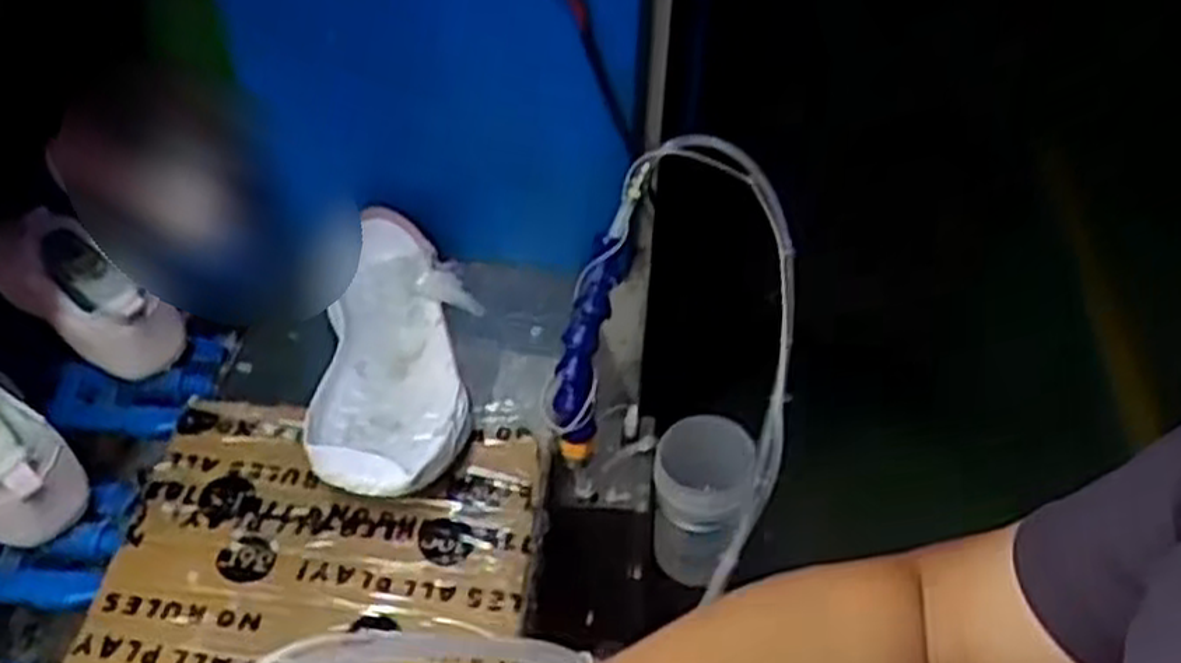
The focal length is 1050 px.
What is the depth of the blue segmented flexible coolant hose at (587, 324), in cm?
67.5
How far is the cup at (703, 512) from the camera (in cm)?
78.8
